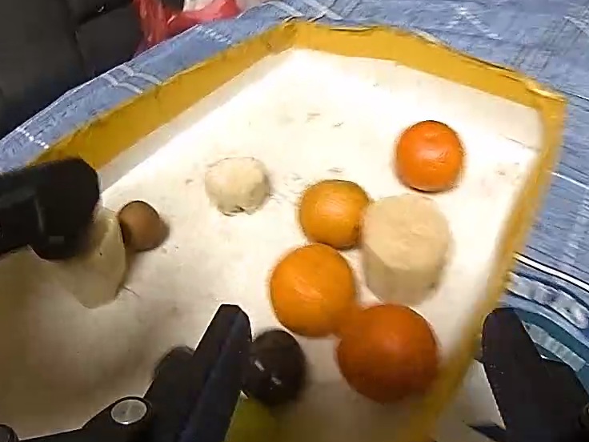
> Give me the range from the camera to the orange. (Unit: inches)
6 inches
